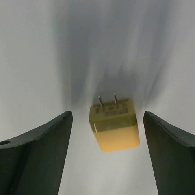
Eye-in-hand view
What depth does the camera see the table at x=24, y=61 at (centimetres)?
It's about 14.7 centimetres away.
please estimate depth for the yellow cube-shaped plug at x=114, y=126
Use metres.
Its depth is about 0.133 metres.
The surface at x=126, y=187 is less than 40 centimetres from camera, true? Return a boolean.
True
